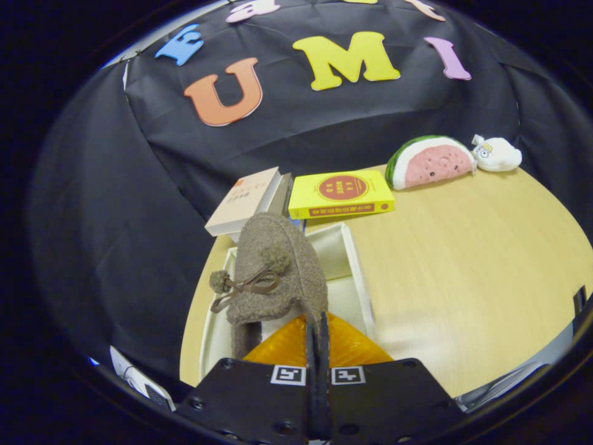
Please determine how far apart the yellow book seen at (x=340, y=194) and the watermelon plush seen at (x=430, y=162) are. 28.4 centimeters
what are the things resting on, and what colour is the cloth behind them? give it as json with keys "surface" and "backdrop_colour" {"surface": "light wooden table", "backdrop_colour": "black"}
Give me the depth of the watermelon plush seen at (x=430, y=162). 43.2 centimeters
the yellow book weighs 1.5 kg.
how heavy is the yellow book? 1.5 kg
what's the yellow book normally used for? it's normally used for reading.
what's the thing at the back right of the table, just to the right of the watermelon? a small white plush toy
